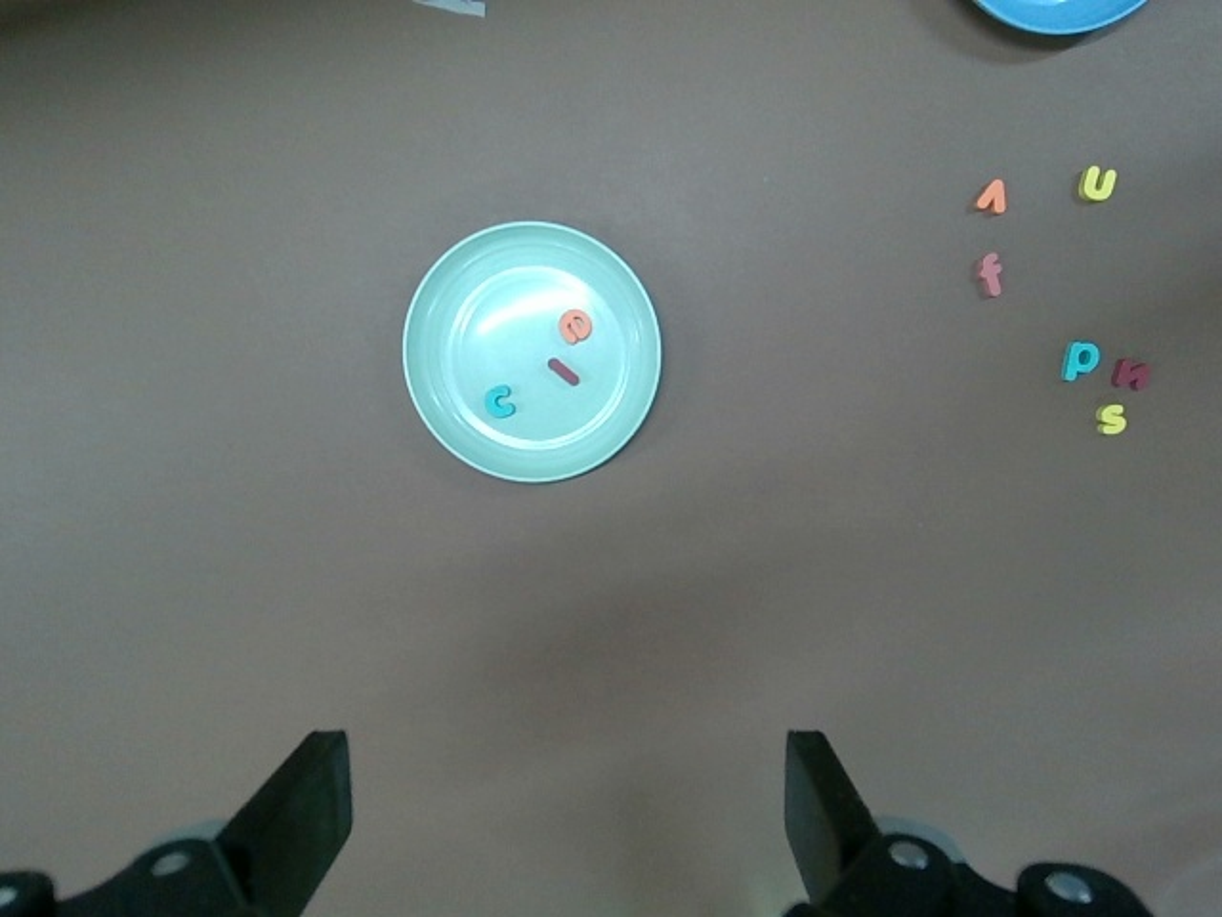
the green plate width estimate: 0.20 m
the green plate depth (from camera): 0.58 m
